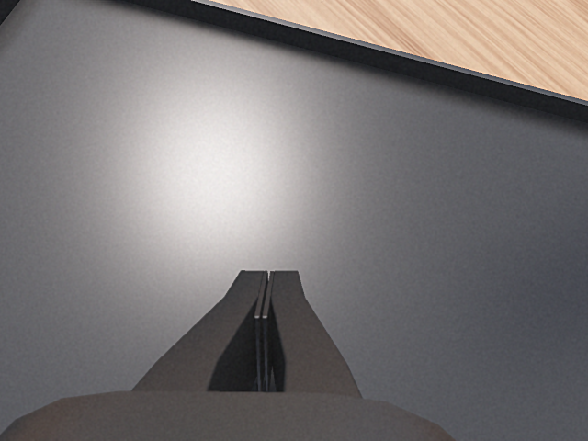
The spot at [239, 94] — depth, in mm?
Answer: ~194 millimetres
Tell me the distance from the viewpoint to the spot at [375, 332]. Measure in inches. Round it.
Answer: ~6 inches
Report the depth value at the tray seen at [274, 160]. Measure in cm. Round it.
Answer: ~18 centimetres
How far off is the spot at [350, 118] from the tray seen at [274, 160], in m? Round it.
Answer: ~0.04 metres
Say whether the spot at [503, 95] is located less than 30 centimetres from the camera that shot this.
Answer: yes
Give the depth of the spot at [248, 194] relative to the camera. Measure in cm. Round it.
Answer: ~17 centimetres
